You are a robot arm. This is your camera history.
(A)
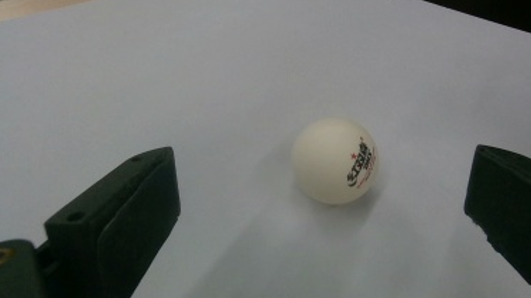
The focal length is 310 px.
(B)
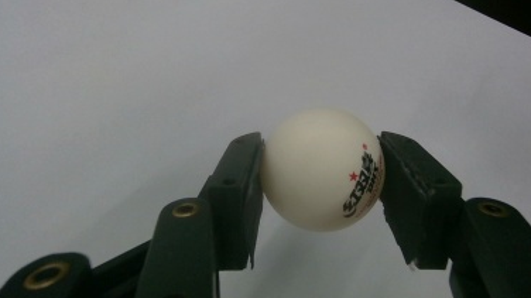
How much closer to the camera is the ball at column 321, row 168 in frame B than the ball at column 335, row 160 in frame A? 5.4cm
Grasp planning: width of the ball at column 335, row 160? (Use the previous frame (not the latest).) 3.6cm
